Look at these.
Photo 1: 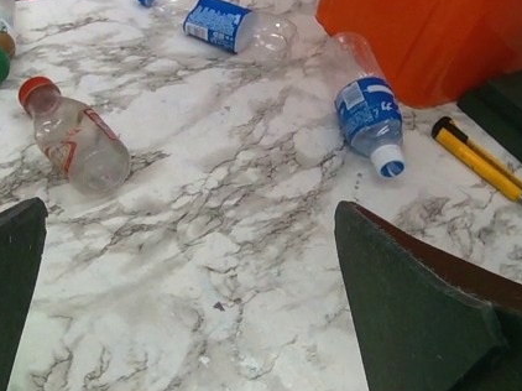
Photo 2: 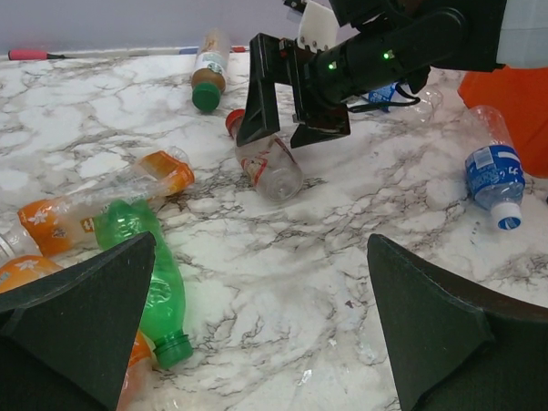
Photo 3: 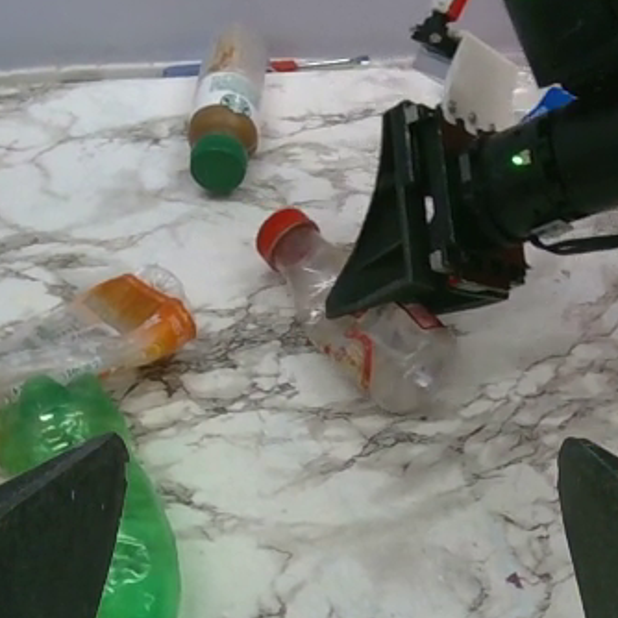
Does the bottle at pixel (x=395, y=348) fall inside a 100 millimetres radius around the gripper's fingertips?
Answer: no
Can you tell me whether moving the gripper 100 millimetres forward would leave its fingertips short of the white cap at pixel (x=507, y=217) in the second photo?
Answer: yes
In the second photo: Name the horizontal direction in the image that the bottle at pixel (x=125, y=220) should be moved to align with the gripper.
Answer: right
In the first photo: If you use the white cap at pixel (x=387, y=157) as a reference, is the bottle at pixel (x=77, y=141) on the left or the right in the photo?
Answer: left
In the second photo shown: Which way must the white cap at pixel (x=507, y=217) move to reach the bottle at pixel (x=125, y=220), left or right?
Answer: left
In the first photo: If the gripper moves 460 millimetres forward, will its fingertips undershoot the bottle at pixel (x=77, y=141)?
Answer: no
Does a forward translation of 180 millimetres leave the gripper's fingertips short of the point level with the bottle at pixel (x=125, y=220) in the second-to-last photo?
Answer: no
